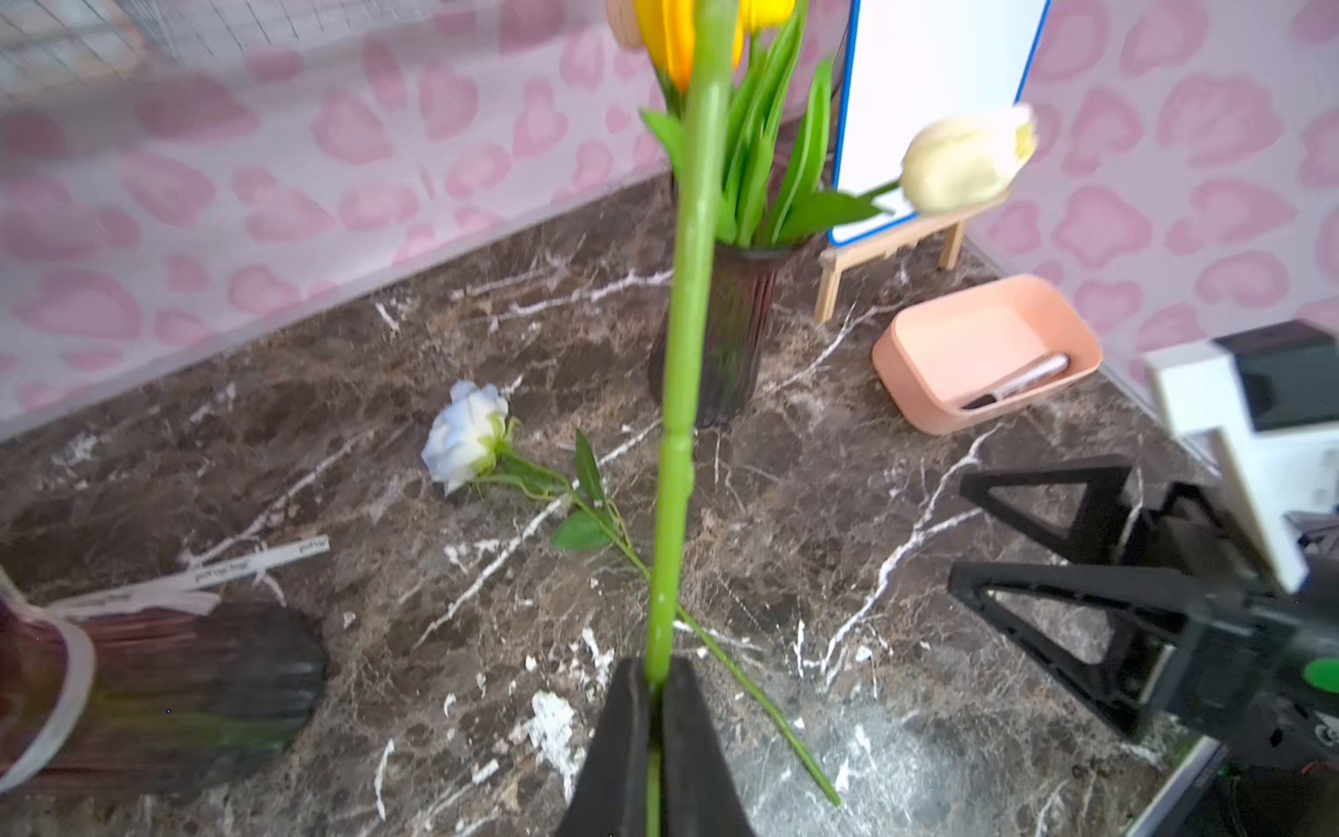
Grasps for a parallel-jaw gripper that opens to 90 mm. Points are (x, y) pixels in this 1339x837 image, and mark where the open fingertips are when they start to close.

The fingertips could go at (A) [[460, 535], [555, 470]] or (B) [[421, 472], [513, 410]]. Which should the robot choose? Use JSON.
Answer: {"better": "B", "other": "misses"}

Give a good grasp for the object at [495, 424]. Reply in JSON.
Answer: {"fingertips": [[419, 474], [515, 409]]}

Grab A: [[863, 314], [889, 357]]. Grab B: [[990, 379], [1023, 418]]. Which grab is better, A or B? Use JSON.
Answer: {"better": "B", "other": "finger_hits_object"}

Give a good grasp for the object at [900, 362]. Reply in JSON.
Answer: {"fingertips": [[991, 379], [1019, 419]]}

